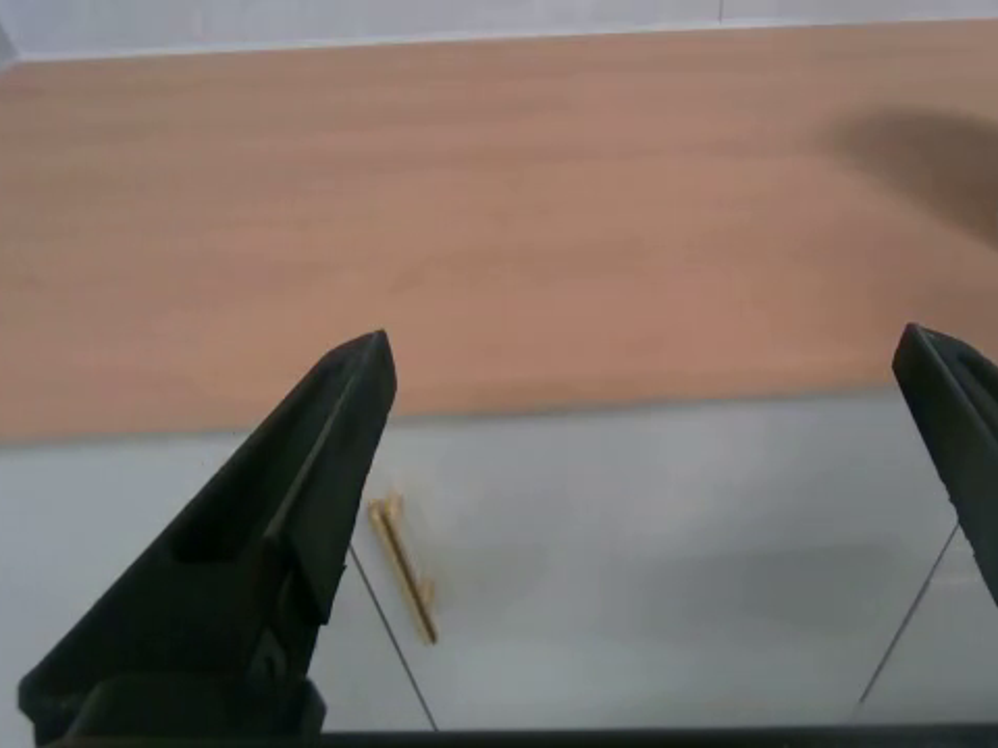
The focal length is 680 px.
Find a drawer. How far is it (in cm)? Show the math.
Pixel: (676, 553)
Edges: (375, 588), (937, 550)
Span in the image = sqrt((937 - 375)^2 + (588 - 550)^2) = 563 px
Physical span: about 39.6 cm
Distance from the camera = focal length * physical span / span in the image = 680 * 39.6 / 563 = 47.8 cm
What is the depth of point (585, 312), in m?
0.37
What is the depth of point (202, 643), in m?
0.07
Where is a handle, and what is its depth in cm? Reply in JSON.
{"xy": [385, 508], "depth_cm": 37.7}
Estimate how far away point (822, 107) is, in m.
0.60
